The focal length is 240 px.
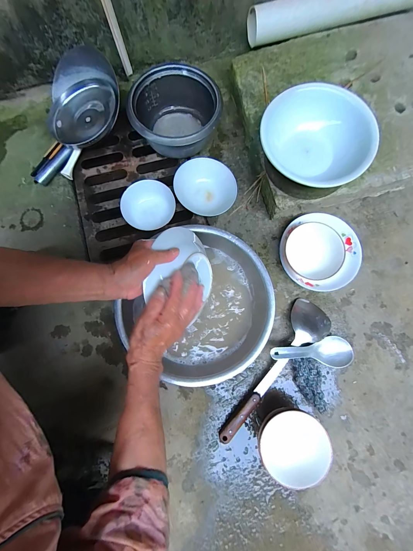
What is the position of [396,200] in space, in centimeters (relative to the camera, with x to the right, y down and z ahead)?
(49.4, -19.4, 61.7)

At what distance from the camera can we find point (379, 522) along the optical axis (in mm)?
486

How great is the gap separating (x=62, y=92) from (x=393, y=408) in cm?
110.9

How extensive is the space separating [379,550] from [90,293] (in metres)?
0.750

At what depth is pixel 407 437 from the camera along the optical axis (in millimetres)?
514

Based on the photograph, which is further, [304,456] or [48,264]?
[304,456]

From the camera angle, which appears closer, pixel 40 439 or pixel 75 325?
pixel 40 439

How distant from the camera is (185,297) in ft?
1.220

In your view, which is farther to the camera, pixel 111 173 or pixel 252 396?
pixel 111 173

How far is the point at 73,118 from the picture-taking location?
631 mm

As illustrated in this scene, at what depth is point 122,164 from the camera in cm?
63.5

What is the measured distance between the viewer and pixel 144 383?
324 mm

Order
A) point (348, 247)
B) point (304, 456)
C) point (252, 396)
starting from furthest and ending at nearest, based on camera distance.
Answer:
point (348, 247)
point (252, 396)
point (304, 456)

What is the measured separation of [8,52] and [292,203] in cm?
79.4

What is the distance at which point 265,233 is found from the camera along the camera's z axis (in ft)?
1.971

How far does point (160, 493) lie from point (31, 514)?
0.420 feet

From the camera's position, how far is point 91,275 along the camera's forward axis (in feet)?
1.076

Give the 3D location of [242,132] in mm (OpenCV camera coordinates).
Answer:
(100, -396, 656)

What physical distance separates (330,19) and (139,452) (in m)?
1.011

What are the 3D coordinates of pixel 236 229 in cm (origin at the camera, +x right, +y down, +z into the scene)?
(7.7, -11.6, 60.2)

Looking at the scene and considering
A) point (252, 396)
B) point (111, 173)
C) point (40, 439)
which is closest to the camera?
point (40, 439)

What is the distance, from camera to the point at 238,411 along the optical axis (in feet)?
1.681

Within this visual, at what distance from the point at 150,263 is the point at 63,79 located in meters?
0.618
